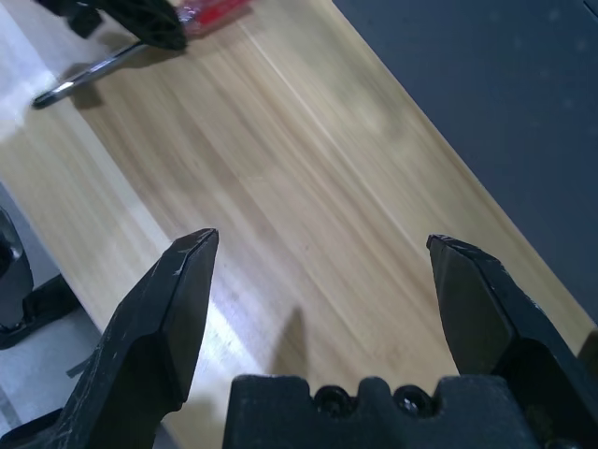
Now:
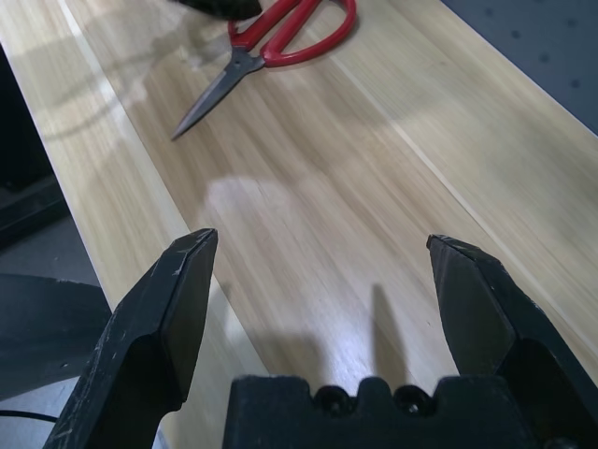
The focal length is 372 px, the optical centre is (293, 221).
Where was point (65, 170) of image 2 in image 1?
out of view
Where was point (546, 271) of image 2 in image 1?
[322, 118]
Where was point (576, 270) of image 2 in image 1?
[340, 119]
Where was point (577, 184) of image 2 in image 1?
[347, 71]
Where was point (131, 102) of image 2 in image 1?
out of view
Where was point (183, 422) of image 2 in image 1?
[40, 200]
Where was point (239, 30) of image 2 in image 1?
out of view
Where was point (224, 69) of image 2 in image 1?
out of view
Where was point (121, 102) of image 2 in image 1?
out of view
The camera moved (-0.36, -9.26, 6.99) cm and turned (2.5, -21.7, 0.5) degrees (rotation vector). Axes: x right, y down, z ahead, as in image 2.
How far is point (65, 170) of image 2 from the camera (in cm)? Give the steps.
Match in image 1: out of view, so can't triangulate
Estimated depth ≈ 22.3 cm
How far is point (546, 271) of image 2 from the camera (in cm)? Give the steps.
Match in image 1: (322, 118)
Lens distortion: small
With the camera's turn undone = (322, 118) rotated by (-2.5, 21.7, -0.5) degrees = (473, 124)
Shift in y = 124 - 271 = -147 px
Pixels from centre = 124 - 221 = -97 px
Depth = (focal length · move down - pixels from centre · move ahead) / shift = (372 · (-9.26) - (-97) · 6.99) / (-147) = (-3444.72 - (-678.03)) / (-147) = -2766.69 / (-147) = 18.8 cm
